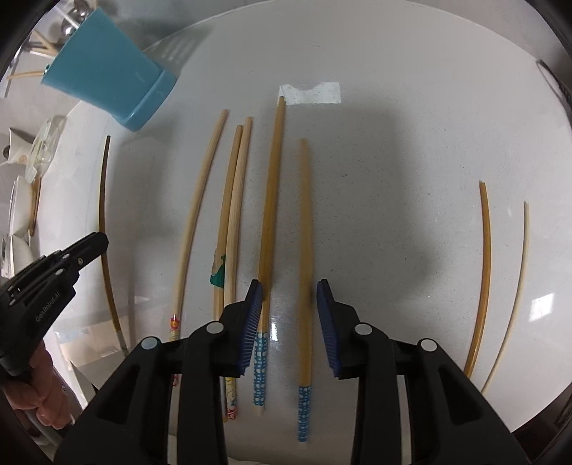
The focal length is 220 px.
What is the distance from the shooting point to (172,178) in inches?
6.17

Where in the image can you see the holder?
(114, 79)

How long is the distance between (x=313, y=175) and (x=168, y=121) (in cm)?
14.9

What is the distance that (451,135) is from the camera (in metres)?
0.118

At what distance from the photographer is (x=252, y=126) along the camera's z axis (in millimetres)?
146

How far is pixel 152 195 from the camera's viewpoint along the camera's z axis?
0.526 ft

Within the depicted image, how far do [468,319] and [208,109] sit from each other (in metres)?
0.259

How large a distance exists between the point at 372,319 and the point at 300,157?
113 millimetres

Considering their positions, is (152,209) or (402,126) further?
(152,209)

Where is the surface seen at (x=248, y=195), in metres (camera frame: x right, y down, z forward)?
(-0.028, -0.025, 0.142)

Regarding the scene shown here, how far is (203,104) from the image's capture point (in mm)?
157

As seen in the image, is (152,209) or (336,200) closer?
(336,200)

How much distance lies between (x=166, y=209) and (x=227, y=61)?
0.494ft

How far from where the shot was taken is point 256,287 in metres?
0.113

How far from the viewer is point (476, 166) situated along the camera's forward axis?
0.113 meters

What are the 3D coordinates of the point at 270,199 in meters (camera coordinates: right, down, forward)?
(-0.014, -0.021, 0.138)

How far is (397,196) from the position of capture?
0.124 m

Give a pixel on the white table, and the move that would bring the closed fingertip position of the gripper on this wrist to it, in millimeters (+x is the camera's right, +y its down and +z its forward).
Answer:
(393, 179), offset (63, -70, -4)

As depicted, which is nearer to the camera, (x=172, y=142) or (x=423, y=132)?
(x=423, y=132)
